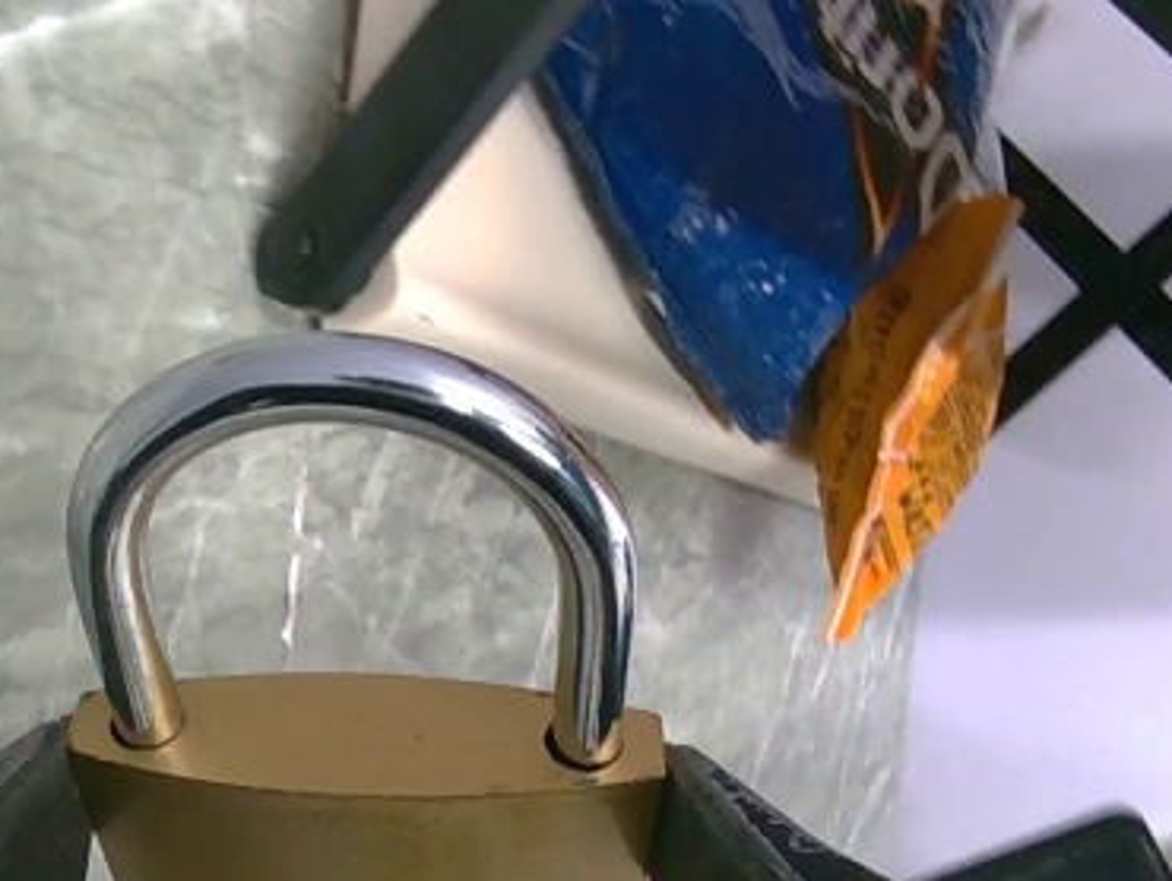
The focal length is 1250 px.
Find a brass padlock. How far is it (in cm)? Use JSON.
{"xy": [331, 844], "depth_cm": 12.7}
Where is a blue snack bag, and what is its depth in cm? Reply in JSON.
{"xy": [768, 93], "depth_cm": 35.0}
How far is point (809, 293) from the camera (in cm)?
37.9
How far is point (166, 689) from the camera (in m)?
0.13
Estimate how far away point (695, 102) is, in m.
0.34
